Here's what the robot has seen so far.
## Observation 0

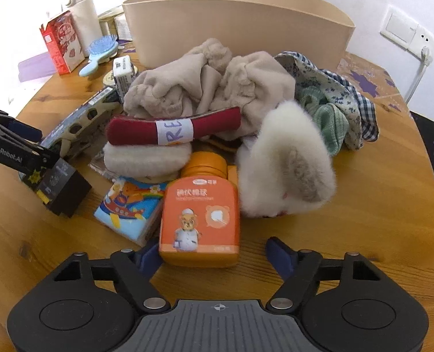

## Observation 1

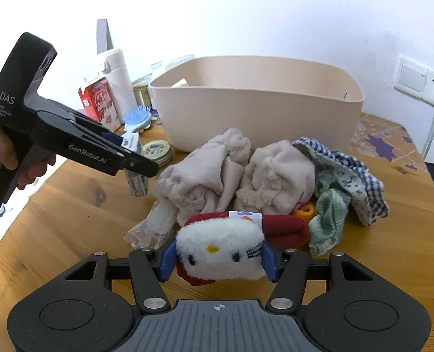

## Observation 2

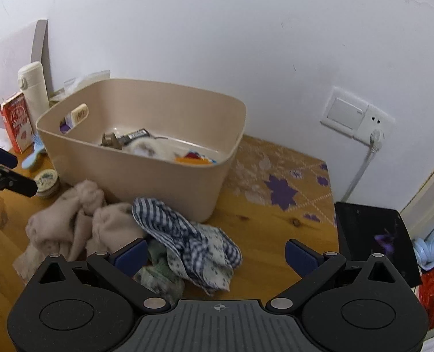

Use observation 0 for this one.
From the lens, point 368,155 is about 21 cm away.
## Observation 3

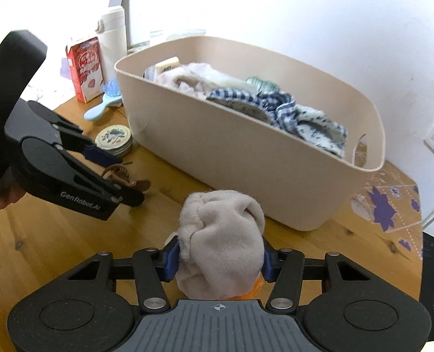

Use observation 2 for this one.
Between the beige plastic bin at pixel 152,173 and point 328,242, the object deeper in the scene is point 328,242.
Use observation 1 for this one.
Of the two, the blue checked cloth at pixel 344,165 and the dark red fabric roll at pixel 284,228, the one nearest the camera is the dark red fabric roll.
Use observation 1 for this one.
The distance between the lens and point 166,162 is 33 cm.
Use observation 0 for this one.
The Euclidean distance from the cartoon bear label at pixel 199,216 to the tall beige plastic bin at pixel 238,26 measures 19 cm.
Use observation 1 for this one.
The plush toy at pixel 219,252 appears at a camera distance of 11 cm.
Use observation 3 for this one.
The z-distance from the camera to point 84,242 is 19 cm.
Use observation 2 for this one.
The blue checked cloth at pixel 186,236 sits 20 cm from the camera.
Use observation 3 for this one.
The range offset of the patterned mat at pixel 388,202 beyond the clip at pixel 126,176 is 5 cm.
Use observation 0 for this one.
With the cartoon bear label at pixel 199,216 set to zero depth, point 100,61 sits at 18 cm.
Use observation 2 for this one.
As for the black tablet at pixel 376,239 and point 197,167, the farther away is the black tablet at pixel 376,239.
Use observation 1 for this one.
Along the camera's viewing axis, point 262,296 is 17 cm out.
